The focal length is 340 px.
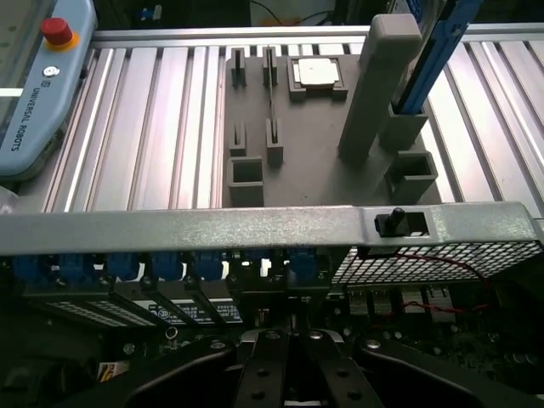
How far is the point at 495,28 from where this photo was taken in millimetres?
445

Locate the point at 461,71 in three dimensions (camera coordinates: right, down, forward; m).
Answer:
(0.236, -0.170, 0.412)

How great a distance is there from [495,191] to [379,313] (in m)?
0.196

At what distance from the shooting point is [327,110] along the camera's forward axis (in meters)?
0.374

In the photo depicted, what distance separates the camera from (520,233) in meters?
0.124

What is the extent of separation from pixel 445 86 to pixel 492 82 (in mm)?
60

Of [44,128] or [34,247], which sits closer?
[34,247]

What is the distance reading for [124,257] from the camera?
0.483 feet

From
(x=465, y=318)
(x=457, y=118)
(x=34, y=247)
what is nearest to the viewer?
(x=34, y=247)

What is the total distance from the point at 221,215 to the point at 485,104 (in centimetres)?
39.6

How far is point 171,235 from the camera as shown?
12.3 cm

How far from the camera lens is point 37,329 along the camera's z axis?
0.569 feet

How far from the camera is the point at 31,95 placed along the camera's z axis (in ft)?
1.134

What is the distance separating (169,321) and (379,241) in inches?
6.75

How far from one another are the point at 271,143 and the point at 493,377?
25.7 centimetres

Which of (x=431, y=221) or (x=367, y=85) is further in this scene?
(x=367, y=85)

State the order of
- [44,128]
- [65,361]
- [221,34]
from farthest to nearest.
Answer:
[221,34] > [44,128] > [65,361]

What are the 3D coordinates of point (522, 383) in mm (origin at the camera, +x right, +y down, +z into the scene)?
(176, 123, 232)

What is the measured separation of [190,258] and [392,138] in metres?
0.263

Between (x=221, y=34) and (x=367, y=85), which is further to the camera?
(x=221, y=34)

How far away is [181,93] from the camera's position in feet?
1.303

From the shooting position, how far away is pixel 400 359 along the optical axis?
0.305 feet

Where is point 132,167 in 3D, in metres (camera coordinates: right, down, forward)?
(-0.144, -0.042, 0.346)
